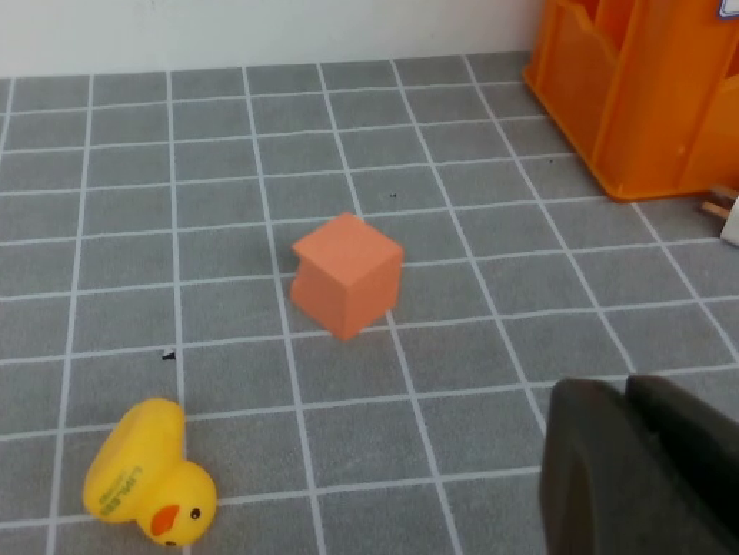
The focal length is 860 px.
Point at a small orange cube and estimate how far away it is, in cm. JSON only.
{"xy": [346, 273], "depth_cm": 38.0}
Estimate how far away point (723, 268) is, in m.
0.437
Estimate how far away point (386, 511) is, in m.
0.333
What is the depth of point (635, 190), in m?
0.469
